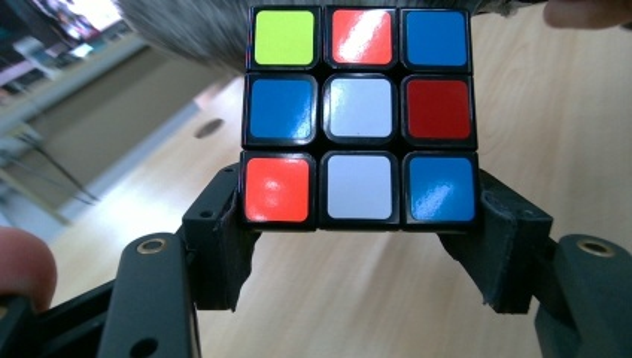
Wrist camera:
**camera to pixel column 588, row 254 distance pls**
6.4 centimeters

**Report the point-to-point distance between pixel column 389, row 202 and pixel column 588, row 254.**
4.1 centimeters

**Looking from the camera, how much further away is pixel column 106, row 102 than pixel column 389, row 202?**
135.0 centimeters

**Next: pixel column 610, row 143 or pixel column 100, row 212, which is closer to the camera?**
Pixel column 610, row 143

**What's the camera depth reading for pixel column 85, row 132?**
137.8 centimeters

